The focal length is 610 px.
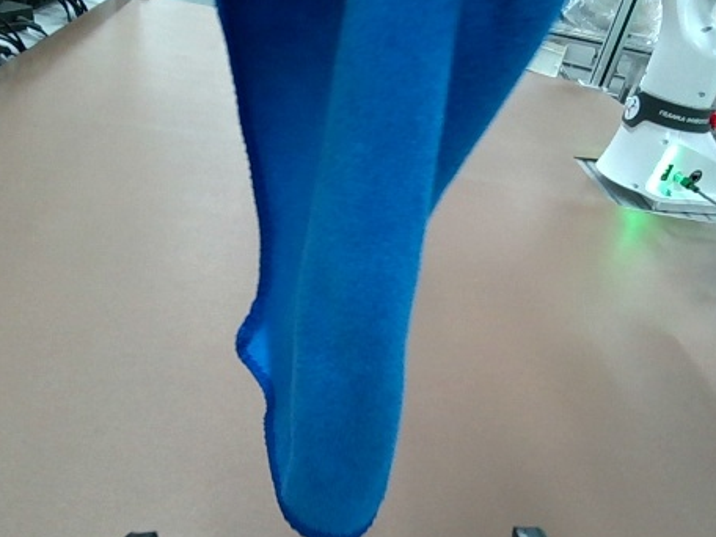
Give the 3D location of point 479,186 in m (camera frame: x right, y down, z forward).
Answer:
(0.180, -0.120, 0.902)

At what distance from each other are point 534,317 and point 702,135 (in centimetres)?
54.0

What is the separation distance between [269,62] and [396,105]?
45 mm

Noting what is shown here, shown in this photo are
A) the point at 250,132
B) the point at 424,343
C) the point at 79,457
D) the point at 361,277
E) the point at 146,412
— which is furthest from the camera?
the point at 424,343

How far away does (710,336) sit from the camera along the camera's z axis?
2.133ft

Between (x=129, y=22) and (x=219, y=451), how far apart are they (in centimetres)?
118.3

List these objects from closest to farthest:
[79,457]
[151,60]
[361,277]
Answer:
[361,277]
[79,457]
[151,60]

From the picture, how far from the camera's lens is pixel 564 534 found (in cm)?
39.7

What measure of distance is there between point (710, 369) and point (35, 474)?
60.1cm

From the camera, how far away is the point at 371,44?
15.0cm

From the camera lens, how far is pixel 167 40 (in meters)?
1.26

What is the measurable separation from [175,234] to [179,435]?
0.901 ft

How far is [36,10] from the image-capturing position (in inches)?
47.95

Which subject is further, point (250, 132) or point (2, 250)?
point (2, 250)

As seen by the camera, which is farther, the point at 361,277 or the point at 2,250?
the point at 2,250

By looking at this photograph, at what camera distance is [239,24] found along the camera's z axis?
6.75 inches

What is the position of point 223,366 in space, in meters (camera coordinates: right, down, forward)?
(-0.106, 0.078, 0.483)

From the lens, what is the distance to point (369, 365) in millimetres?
162

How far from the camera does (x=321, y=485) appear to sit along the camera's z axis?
17.4cm

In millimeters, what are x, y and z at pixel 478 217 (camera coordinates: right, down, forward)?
(159, -66, 808)

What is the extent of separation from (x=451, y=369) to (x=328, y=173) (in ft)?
1.29

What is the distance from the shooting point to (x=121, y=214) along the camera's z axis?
0.66 m

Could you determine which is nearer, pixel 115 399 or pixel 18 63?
pixel 115 399
